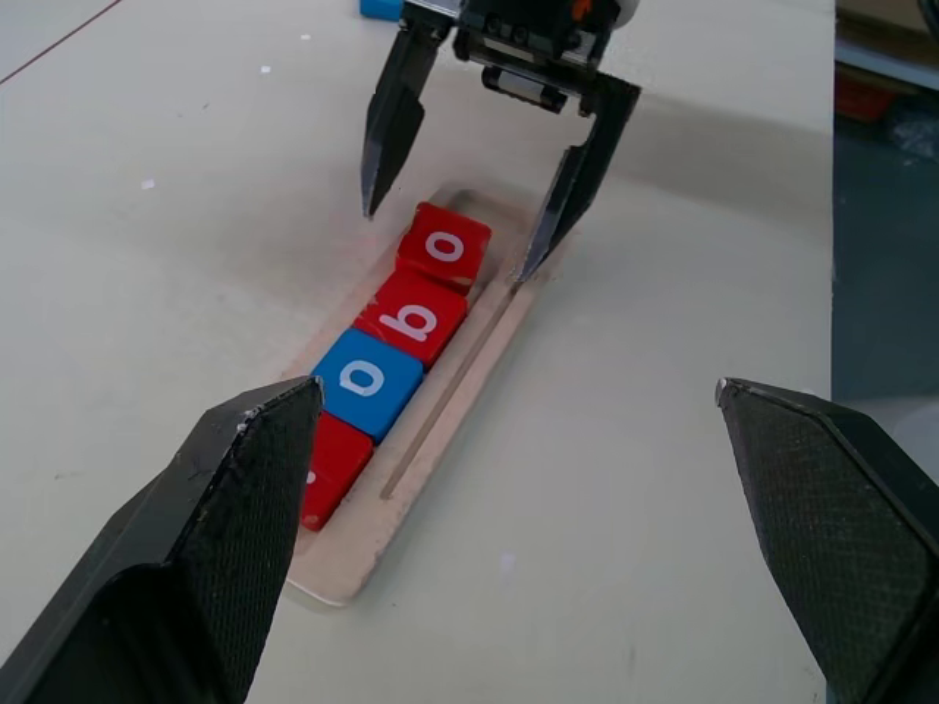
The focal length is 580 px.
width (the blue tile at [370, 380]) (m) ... 0.032
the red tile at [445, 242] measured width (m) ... 0.029
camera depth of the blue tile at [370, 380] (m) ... 0.192
